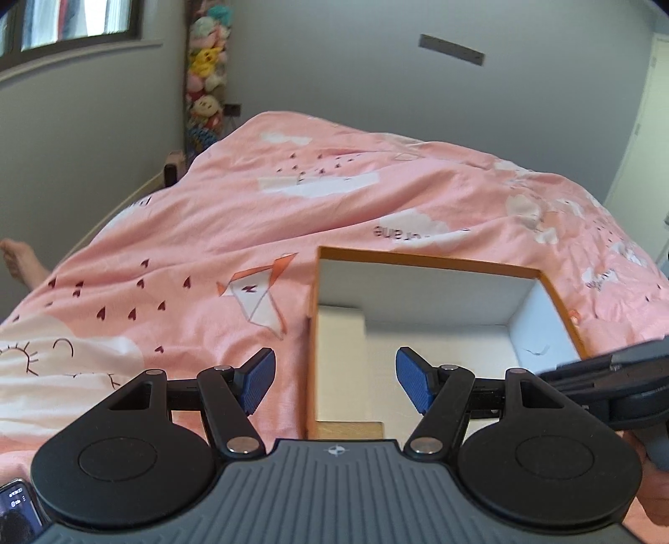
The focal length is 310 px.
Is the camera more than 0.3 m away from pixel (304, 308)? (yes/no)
yes
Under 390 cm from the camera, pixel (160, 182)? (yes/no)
yes
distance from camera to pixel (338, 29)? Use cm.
144.3 cm
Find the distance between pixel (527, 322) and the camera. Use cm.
36.9 cm
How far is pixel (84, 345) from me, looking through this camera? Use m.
0.221 m
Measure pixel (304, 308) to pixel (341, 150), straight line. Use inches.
21.0 in
